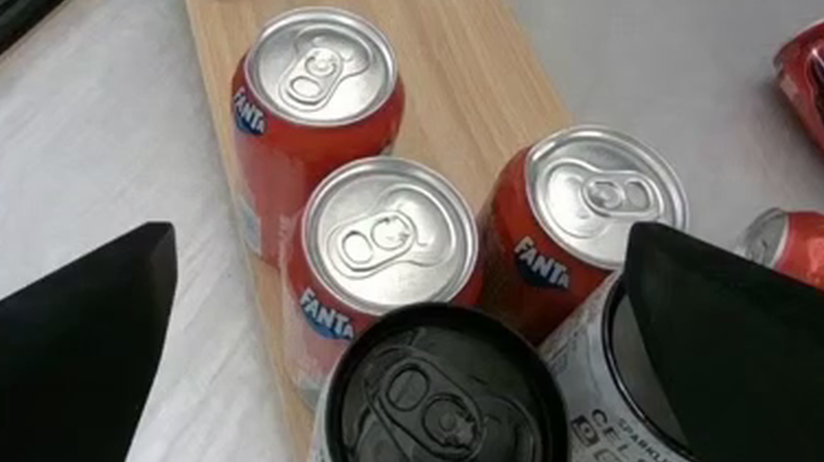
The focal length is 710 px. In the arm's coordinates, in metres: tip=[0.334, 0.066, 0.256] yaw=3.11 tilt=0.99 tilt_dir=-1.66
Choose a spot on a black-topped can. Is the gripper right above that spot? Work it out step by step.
Black-topped can: at (445, 417)
Going straight down, the gripper lands at: (350, 376)
Gap right in the image: about 0.021 m
Gap up in the image: about -0.008 m
Image right, in the arm's axes = (cos(yaw), sin(yaw)) = (cos(3.11), sin(3.11)) = (-1.000, 0.032)
Image up, in the arm's axes = (-sin(yaw), cos(yaw)) = (-0.032, -1.000)
Move = gap right * image right + gap up * image up = 0.021 * (-1.000, 0.032) + (-0.008) * (-0.032, -1.000) = (-0.021, 0.009) m
New position = tip + move = (0.334, 0.066) + (-0.021, 0.009) = (0.313, 0.075) m
Distance to move = sqrt((-0.021)^2 + 0.009^2) = 0.023 m
Lined up (within 0.02 m)? 0.023 >= 0.02, so no
